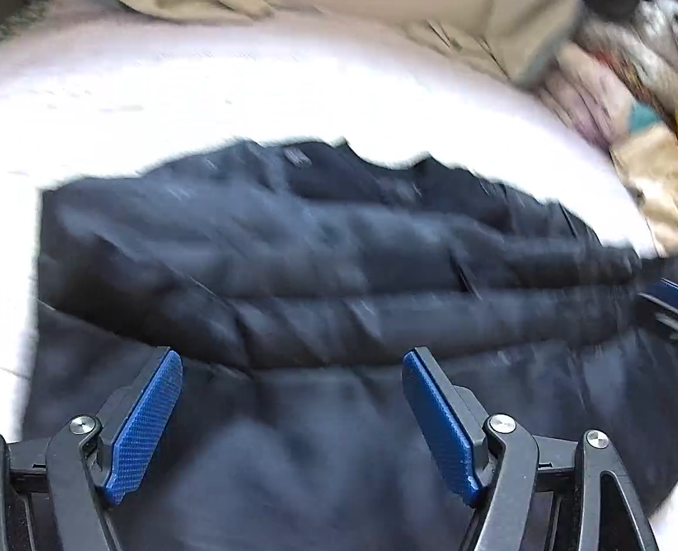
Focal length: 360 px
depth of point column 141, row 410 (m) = 0.076
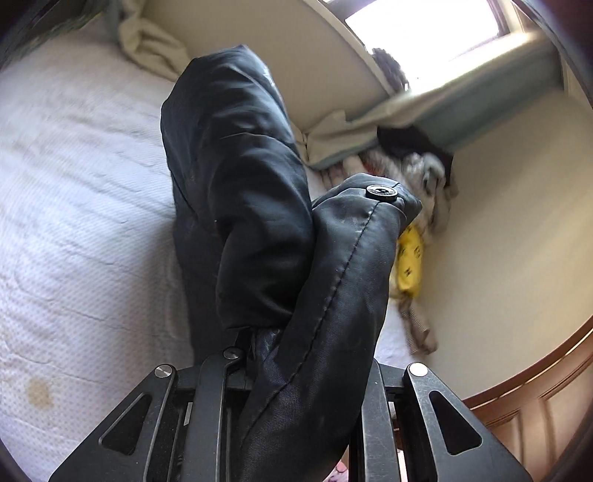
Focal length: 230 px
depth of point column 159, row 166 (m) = 0.346
